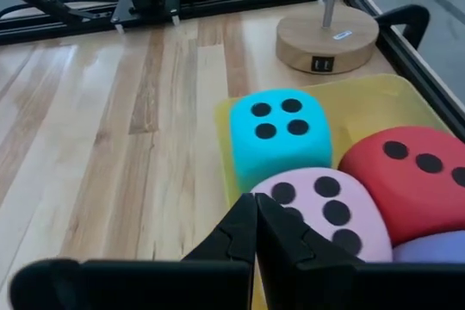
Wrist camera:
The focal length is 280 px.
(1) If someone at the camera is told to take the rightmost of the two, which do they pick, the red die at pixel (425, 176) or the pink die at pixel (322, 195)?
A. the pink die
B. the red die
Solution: B
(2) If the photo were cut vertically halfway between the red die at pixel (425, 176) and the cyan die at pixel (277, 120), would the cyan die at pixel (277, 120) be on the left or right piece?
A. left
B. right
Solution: A
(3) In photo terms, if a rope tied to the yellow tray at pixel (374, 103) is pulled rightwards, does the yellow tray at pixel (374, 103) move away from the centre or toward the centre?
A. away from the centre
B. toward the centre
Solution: A
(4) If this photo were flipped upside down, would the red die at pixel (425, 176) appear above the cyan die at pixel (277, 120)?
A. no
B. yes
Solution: B
